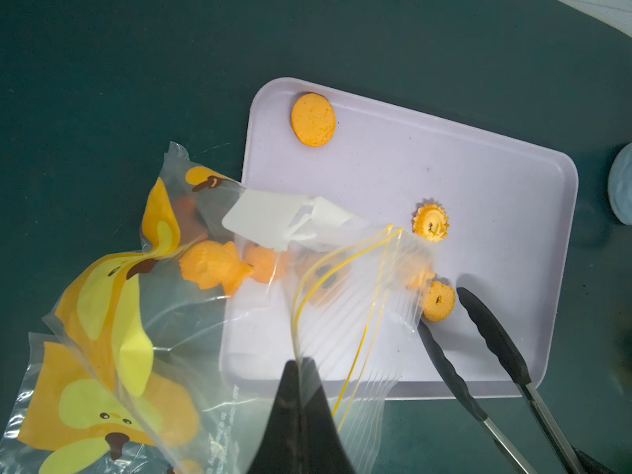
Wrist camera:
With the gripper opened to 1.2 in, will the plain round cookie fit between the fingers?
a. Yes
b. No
b
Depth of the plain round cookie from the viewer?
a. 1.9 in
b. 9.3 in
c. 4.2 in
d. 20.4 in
b
